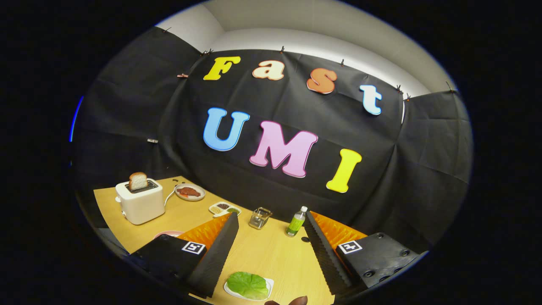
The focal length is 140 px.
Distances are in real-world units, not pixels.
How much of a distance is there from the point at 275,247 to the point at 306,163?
552 mm

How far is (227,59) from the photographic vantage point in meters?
0.898

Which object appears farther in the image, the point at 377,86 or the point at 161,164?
the point at 161,164

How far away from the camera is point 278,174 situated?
2.711ft

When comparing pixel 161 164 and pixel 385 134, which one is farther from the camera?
pixel 161 164

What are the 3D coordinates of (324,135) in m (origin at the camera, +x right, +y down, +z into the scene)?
(0.298, -0.155, 0.787)

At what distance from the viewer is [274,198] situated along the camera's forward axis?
0.832m

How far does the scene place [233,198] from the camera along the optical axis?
878 mm

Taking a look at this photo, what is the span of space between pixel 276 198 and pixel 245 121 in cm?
59.2

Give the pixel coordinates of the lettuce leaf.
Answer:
(247, 284)

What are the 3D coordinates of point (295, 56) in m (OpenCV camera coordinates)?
(0.163, -0.929, 0.812)

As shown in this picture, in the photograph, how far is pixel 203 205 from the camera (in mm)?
679

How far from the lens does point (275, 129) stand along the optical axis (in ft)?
2.717

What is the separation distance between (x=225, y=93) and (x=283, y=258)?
119.0cm

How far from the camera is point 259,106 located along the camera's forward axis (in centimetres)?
84.6

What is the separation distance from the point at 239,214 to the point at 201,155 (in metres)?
0.555

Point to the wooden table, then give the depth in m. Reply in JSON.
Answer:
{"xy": [271, 254], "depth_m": 0.434}

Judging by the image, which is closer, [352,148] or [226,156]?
[352,148]

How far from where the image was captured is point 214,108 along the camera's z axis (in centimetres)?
89.7
